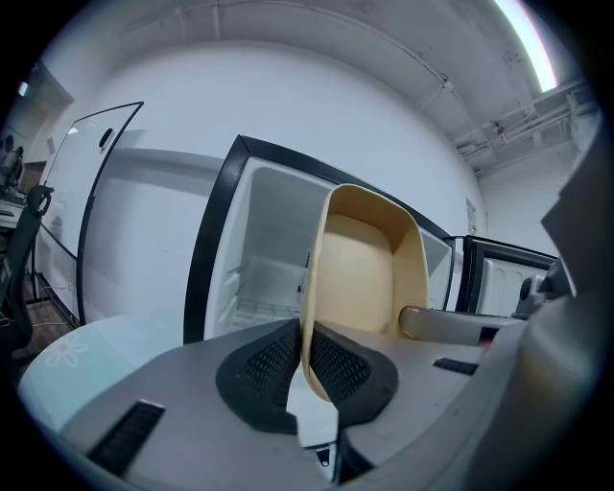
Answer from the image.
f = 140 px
Q: From the camera, how far is point (214,330), in metres?
A: about 0.111 m
Q: farther from camera: point (270,316) or point (220,313)?
A: point (270,316)
Q: distance from camera to point (285,167), in metres?
A: about 0.131 m
Q: Which is at a greater distance from the camera, point (394,318) or point (318,362)?
A: point (394,318)
